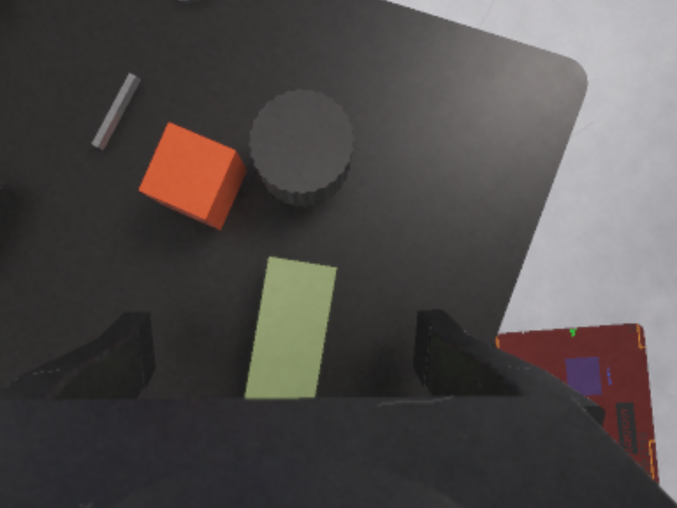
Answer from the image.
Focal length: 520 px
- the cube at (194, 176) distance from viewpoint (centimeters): 18.0
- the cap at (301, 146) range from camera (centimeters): 18.2
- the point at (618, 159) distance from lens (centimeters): 21.3
